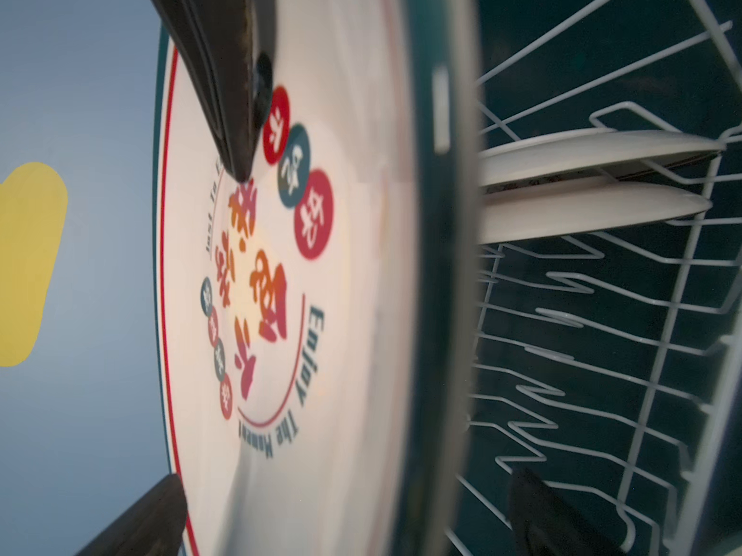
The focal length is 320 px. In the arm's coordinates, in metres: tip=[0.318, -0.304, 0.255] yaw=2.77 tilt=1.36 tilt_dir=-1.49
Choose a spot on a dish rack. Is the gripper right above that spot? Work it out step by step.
Dish rack: pixel (569, 414)
Where the gripper would land: (338, 489)
Gap right in the image ≈ -0.054 m (measured parallel to the ground, though from here the point appears right of the landing spot)
Gap up in the image ≈ 0.066 m
Image right, in the arm's axes = (cos(yaw), sin(yaw)) = (cos(2.77), sin(2.77)) = (-0.932, 0.363)
Image up, in the arm's axes = (-sin(yaw), cos(yaw)) = (-0.363, -0.932)
Move = gap right × image right + gap up × image up = -0.054 × (-0.932, 0.363) + 0.066 × (-0.363, -0.932) = (0.026, -0.081) m
New position = tip + move = (0.318, -0.304) + (0.026, -0.081) = (0.344, -0.385) m
Length of the move = √(0.026² + (-0.081)²) = 0.085 m
Lined up (within 0.02 m)? 0.085 ≥ 0.02, so no
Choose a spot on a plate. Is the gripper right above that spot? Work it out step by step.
Plate: pixel (578, 149)
Where the gripper would land: (338, 489)
Gap right in the image ≈ 0.071 m
Gap up in the image ≈ 0.130 m
Image right, in the arm's axes = (cos(yaw), sin(yaw)) = (cos(2.77), sin(2.77)) = (-0.932, 0.363)
Image up, in the arm's axes = (-sin(yaw), cos(yaw)) = (-0.363, -0.932)
Move = gap right × image right + gap up × image up = 0.071 × (-0.932, 0.363) + 0.130 × (-0.363, -0.932) = (-0.113, -0.095) m
New position = tip + move = (0.318, -0.304) + (-0.113, -0.095) = (0.205, -0.399) m
Length of the move = √((-0.113)² + (-0.095)²) = 0.148 m
Lined up (within 0.02 m)? 0.148 ≥ 0.02, so no
